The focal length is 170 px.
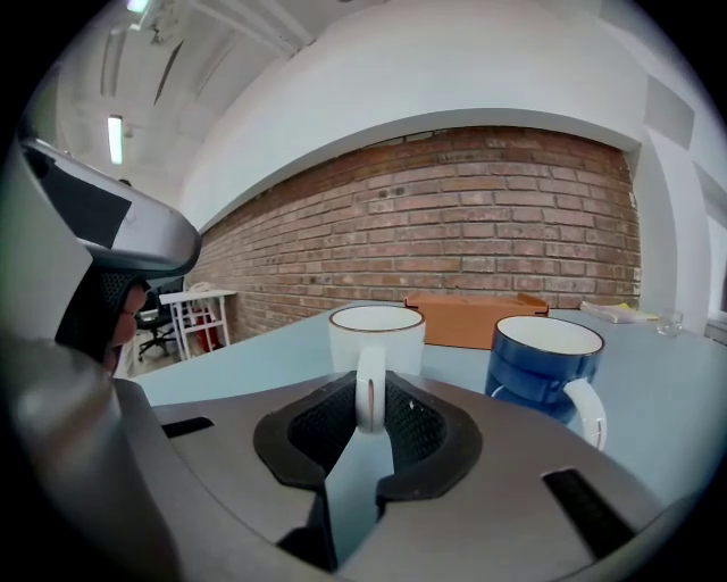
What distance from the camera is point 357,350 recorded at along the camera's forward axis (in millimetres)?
113

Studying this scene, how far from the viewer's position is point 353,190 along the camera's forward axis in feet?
2.273

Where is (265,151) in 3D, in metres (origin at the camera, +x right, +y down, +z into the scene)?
(-0.603, -0.810, 0.762)

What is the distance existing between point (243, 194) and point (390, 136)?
0.997 metres

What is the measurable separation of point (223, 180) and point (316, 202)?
112.9 centimetres

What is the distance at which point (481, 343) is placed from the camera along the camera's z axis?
23.9cm

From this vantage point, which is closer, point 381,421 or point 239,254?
point 381,421

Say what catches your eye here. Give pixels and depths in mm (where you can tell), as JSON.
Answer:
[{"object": "blue cup", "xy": [543, 358]}, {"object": "small glass", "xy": [668, 323]}, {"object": "brown cardboard box", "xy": [471, 318], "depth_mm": 241}, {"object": "white cup", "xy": [376, 330]}]

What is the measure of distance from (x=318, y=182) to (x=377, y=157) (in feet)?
1.069

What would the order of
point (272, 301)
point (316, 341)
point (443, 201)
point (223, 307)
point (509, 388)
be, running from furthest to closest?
point (223, 307)
point (272, 301)
point (443, 201)
point (316, 341)
point (509, 388)

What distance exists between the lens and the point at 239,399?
0.209 feet

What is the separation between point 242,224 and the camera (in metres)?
1.137

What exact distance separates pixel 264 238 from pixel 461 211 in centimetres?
112.4

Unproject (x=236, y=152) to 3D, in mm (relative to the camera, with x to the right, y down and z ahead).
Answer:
(-1032, -1076, 942)

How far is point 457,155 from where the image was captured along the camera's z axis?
0.495 meters

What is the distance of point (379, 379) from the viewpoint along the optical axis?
9.5 centimetres

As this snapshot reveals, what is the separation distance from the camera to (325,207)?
0.768 m

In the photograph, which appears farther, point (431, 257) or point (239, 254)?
point (239, 254)
